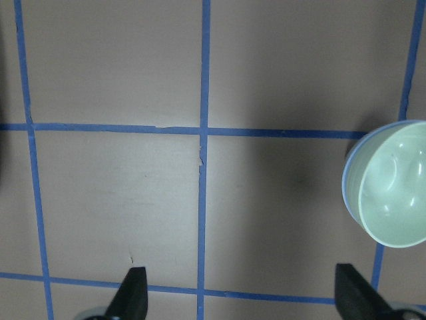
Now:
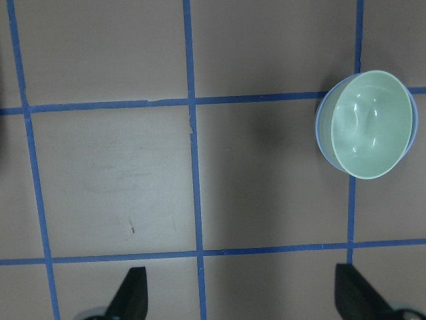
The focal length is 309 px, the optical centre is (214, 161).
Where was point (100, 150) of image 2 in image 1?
[102, 174]
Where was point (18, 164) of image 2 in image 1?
[21, 181]
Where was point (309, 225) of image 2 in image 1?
[325, 278]
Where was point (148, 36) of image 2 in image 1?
[160, 56]
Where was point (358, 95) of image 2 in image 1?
[400, 145]
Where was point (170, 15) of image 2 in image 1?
[186, 33]
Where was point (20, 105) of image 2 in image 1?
[24, 121]
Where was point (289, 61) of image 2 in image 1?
[320, 94]
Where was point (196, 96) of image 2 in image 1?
[209, 125]
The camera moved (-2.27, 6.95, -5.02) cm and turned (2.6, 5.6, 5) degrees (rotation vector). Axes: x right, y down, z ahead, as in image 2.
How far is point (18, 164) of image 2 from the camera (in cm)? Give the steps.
Match in image 1: (21, 181)
Lens distortion: small
With the camera's turn undone = (21, 181) rotated by (-2.6, -5.6, -5) degrees = (-22, 216)
Shift in y = 216 - 164 = 52 px
Pixels from centre = 216 - 161 = 55 px
Depth = (focal length * move down - pixels from centre * move ahead) / shift = (309 * 6.95 - 55 * (-5.02)) / 52 = (2147.55 - (-276.1)) / 52 = 2423.65 / 52 = 46.6 cm
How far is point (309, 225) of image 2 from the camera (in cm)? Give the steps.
Match in image 1: (325, 278)
Lens distortion: small
With the camera's turn undone = (325, 278) rotated by (-2.6, -5.6, -5) degrees = (304, 282)
Shift in y = 282 - 225 = 57 px
Pixels from centre = 282 - 161 = 121 px
Depth = (focal length * move down - pixels from centre * move ahead) / shift = (309 * 6.95 - 121 * (-5.02)) / 57 = (2147.55 - (-607.42)) / 57 = 2754.97 / 57 = 48.3 cm
